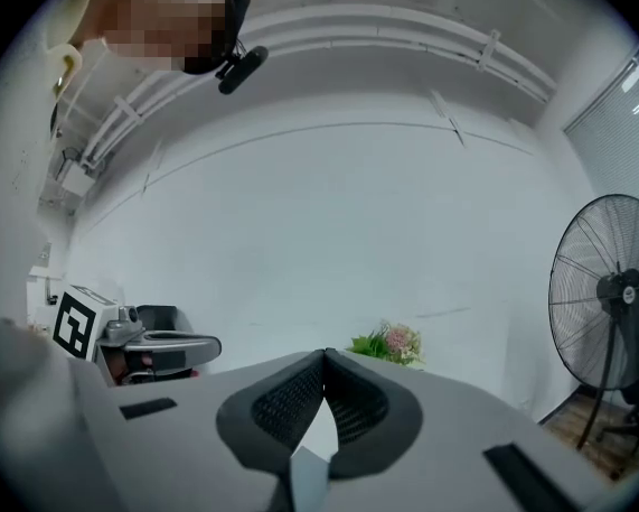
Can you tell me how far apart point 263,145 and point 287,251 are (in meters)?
0.691

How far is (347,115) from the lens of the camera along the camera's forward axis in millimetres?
874

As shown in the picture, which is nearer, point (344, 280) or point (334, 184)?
point (344, 280)

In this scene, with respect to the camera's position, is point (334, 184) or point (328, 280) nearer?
point (328, 280)

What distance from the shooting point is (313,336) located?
2.102ft

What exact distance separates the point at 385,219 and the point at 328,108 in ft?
2.813

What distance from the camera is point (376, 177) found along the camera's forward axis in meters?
0.756

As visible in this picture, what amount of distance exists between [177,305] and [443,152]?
5.598 feet

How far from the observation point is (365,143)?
80.9 cm

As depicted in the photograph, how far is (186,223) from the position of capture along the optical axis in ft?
2.812

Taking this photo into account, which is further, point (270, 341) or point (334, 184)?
point (334, 184)

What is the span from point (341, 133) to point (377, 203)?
486 mm

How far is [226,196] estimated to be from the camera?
84.7 centimetres

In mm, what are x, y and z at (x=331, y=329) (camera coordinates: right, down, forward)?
(48, 295, 638)

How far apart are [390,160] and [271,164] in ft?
2.048

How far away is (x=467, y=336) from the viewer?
544 mm

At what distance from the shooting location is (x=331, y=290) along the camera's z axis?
672mm

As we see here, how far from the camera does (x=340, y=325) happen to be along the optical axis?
63.7cm

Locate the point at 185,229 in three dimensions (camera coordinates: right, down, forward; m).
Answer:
(-0.785, -0.165, 0.849)

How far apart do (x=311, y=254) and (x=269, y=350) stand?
44.9 cm

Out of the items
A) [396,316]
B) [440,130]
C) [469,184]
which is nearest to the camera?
[396,316]

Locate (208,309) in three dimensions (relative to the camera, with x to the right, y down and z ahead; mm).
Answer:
(-543, 255, 724)

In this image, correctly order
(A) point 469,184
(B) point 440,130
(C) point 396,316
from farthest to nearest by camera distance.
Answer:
(B) point 440,130 > (A) point 469,184 > (C) point 396,316
